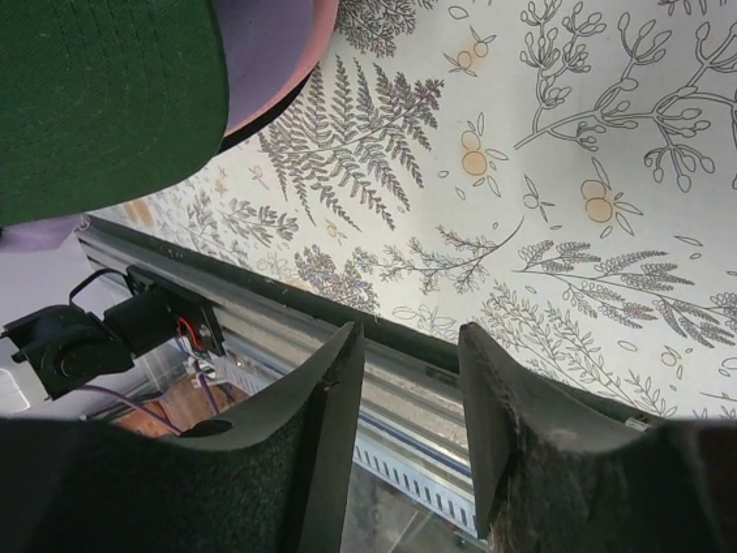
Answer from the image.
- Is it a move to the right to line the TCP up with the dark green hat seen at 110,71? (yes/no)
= No.
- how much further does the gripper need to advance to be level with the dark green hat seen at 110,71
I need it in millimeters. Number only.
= 42
